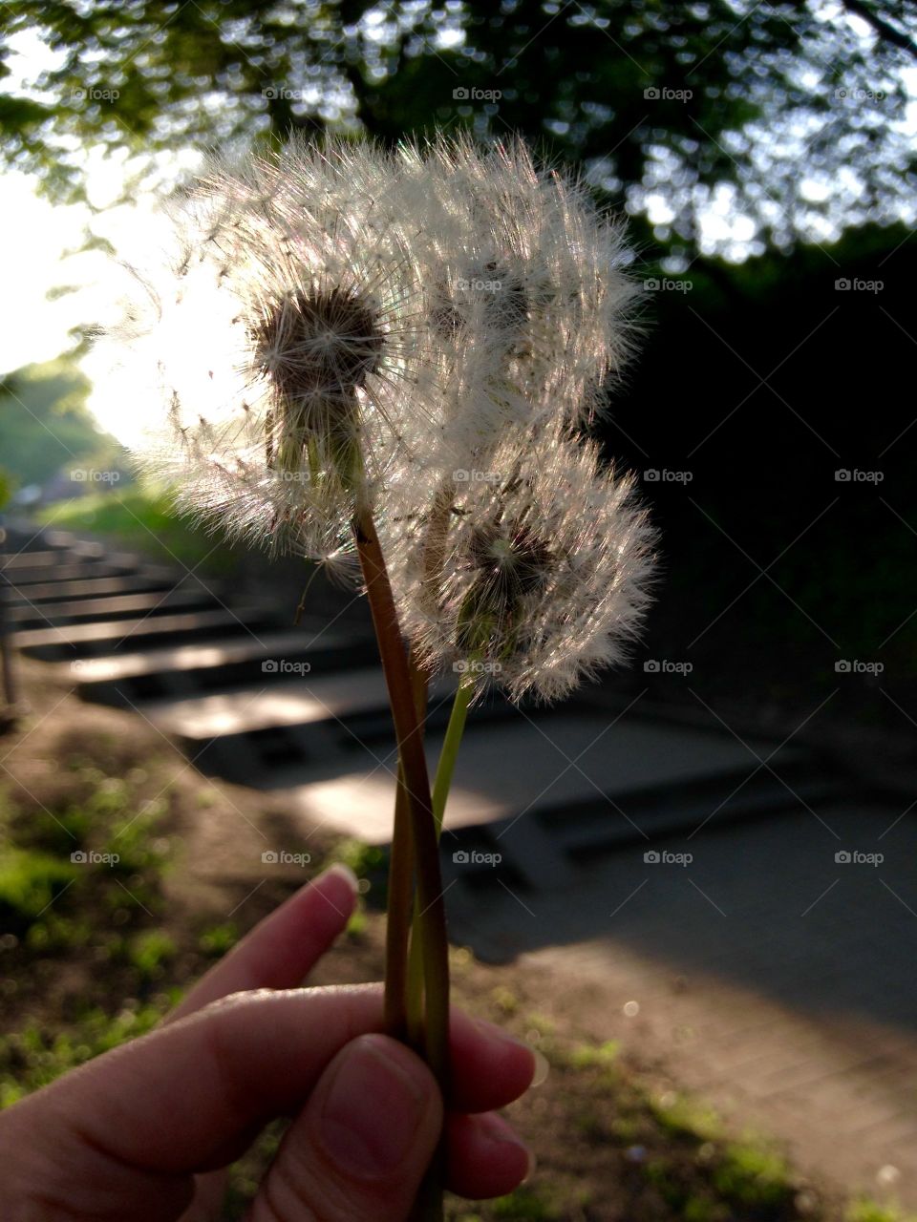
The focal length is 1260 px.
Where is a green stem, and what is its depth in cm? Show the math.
Location: (437, 815)
Edges: (410, 1038), (463, 676)
Size in the image = √((463 - 410)² + (1038 - 676)²) = 366 px
True size ≈ 4.9 cm
Distance from the camera = focal length × true size / size in the image = 1260 × 4.9 / 366 = 16.9 cm
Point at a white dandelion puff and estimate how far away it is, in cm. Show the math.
Location: (283, 347)
Edges: (257, 537), (309, 145)
Size in the image = √((309 - 257)² + (537 - 145)²) = 395 px
True size ≈ 5.1 cm
Distance from the camera = focal length × true size / size in the image = 1260 × 5.1 / 395 = 16.3 cm
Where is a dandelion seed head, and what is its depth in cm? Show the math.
Location: (526, 570)
Edges: (409, 636), (641, 506)
Size in the image = √((641 - 409)² + (636 - 506)²) = 266 px
True size ≈ 3.5 cm
Distance from the camera = focal length × true size / size in the image = 1260 × 3.5 / 266 = 16.6 cm
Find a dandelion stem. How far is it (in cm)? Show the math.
Location: (413, 797)
Edges: (363, 509), (446, 1085)
Size in the image = √((446 - 363)² + (1085 - 509)²) = 582 px
True size ≈ 7.4 cm
Distance from the camera = focal length × true size / size in the image = 1260 × 7.4 / 582 = 16.0 cm
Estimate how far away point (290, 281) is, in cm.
15.7
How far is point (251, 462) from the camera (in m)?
0.164
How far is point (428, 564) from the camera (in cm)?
16.6
